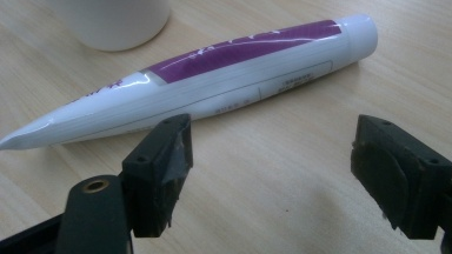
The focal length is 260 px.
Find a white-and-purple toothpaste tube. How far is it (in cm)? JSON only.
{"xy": [227, 74], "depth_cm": 13.4}
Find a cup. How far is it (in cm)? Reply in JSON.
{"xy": [110, 4], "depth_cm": 14.6}
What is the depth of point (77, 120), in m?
0.121
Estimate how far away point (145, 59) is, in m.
0.174
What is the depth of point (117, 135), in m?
0.145
